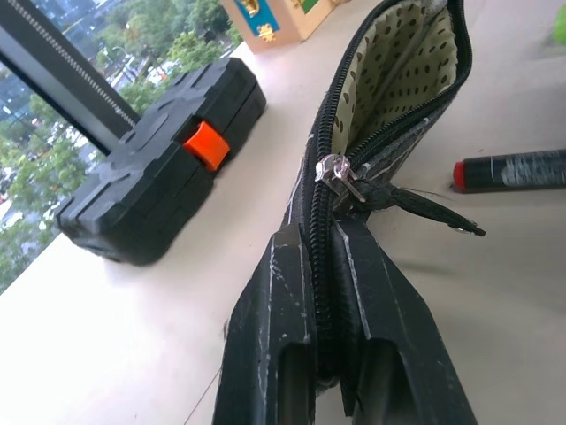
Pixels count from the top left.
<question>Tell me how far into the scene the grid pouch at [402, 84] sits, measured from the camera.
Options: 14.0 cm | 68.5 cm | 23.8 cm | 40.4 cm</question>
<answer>14.0 cm</answer>
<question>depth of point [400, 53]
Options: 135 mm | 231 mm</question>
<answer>135 mm</answer>
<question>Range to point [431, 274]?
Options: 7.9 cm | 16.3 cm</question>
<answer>16.3 cm</answer>
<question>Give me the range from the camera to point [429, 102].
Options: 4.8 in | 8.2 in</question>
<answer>4.8 in</answer>
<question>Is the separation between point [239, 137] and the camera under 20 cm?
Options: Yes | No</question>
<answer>No</answer>
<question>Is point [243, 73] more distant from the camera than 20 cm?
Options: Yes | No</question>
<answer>Yes</answer>
